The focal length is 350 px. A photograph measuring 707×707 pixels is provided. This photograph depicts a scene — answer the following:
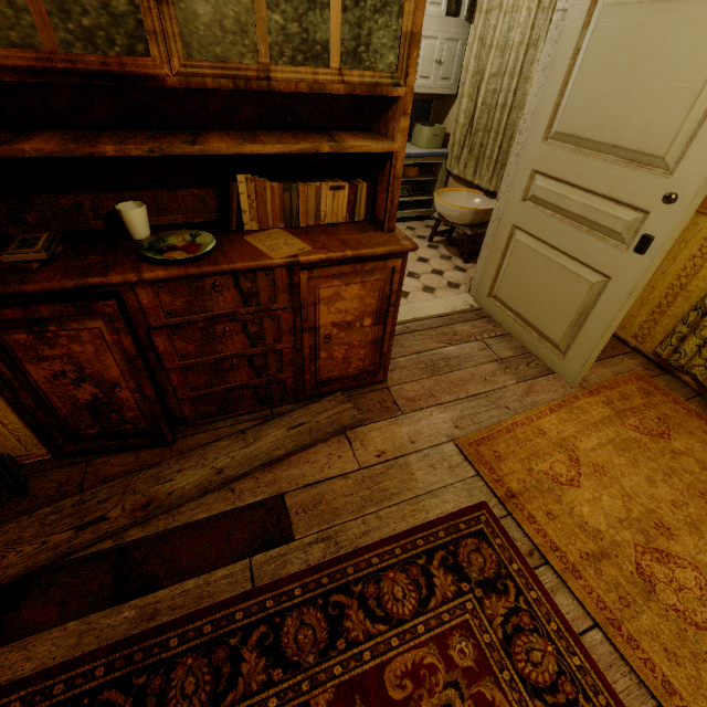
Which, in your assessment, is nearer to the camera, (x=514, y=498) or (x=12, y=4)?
(x=12, y=4)

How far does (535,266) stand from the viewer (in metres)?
2.46

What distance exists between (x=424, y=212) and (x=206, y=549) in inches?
173

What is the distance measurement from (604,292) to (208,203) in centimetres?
223

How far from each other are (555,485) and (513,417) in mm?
451

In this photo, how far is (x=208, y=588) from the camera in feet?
4.60

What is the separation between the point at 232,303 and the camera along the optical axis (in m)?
1.61

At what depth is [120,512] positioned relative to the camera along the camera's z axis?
5.12 ft

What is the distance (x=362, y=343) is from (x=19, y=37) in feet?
5.45

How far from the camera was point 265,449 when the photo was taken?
185cm

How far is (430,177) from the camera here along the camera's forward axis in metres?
4.41

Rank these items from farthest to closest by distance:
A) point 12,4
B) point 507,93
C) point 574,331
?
point 507,93 > point 574,331 > point 12,4

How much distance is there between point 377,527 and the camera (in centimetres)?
162

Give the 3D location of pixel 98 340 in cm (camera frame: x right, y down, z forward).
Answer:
(-102, -5, 141)

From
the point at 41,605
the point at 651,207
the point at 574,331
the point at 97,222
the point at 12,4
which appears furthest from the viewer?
the point at 574,331

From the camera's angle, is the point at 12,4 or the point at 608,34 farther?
the point at 608,34

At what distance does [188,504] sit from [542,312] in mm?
2463

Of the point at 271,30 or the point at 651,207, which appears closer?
the point at 271,30

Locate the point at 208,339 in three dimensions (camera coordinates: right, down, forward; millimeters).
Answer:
(-681, -65, 1658)

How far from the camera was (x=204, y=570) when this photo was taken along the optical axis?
4.81ft

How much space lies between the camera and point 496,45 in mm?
3264

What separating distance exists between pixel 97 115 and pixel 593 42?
7.96 feet

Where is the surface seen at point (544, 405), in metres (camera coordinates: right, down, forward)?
(1.21, 0.33, 2.24)
